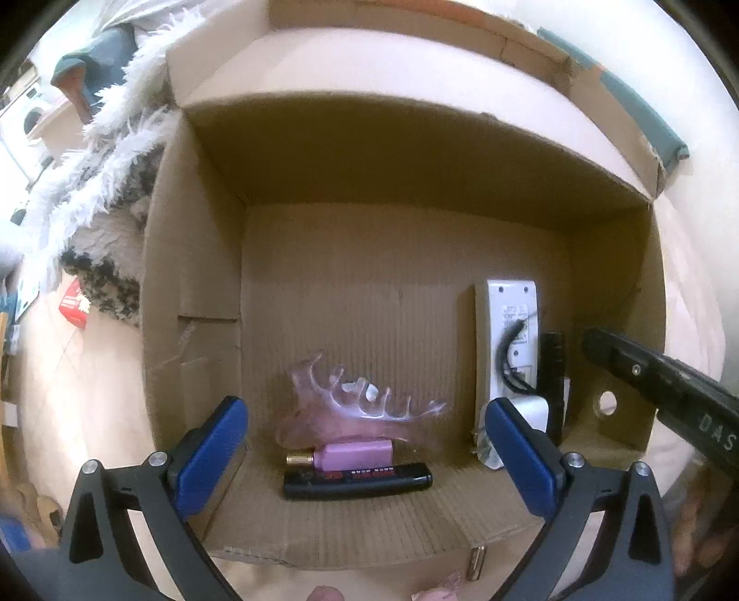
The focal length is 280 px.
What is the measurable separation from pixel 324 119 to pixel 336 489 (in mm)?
171

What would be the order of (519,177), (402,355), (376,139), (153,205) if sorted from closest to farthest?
(153,205) < (376,139) < (519,177) < (402,355)

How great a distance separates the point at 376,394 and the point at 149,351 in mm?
130

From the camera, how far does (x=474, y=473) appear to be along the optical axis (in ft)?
0.49

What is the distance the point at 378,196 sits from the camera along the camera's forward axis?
0.564 ft

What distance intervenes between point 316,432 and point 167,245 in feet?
0.41

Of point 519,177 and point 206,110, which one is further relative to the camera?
point 519,177

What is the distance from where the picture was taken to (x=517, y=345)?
0.17 metres

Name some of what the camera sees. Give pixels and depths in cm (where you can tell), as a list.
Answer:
- pink boxy bottle (355,456): 14.4 cm
- corrugated cardboard box (194,287): 10.7 cm
- glossy black lighter (360,481): 13.2 cm
- small metal cylinder (475,562)

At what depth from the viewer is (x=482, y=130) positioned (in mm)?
94

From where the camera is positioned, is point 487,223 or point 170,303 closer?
point 170,303

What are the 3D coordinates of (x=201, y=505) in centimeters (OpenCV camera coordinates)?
(-5.0, 5.8, 6.0)

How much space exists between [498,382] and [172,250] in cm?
19.5

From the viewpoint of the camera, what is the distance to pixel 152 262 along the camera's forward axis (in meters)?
0.07

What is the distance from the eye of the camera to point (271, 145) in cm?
10.7

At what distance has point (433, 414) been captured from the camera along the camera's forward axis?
18.4cm

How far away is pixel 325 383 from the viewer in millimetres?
176

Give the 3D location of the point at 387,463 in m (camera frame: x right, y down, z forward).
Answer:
(0.012, 0.085, 0.147)
